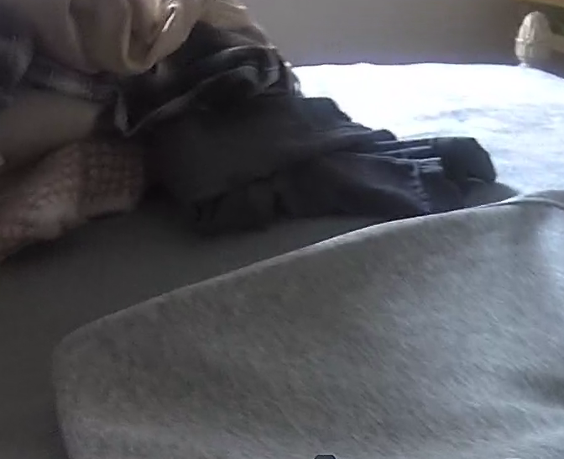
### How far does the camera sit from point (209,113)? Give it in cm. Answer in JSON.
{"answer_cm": 48.4}

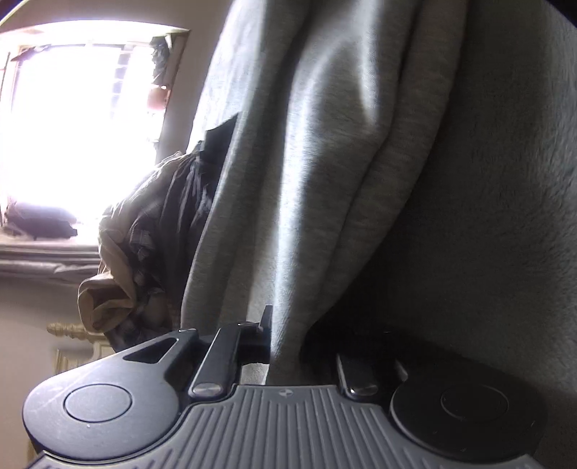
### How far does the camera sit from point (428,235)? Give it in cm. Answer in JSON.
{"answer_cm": 8.9}

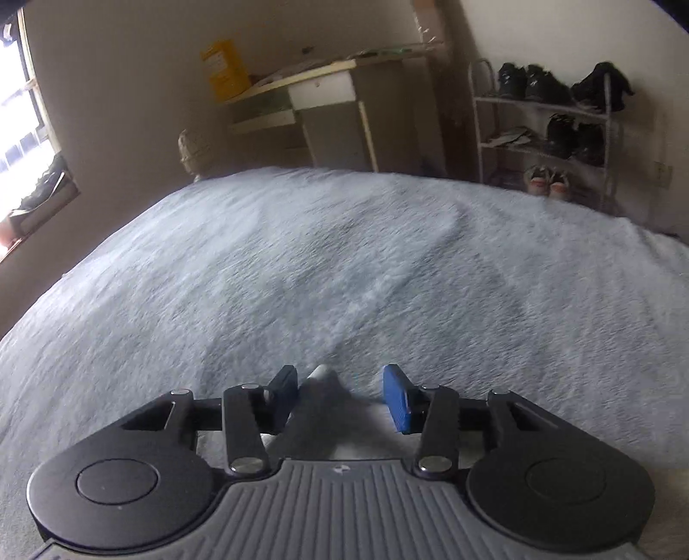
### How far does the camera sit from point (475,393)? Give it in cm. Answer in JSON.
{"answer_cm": 14.3}

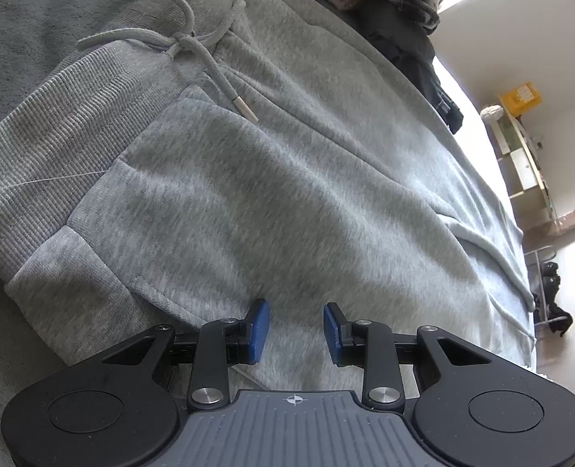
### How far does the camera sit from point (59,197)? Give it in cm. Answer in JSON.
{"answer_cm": 8.3}

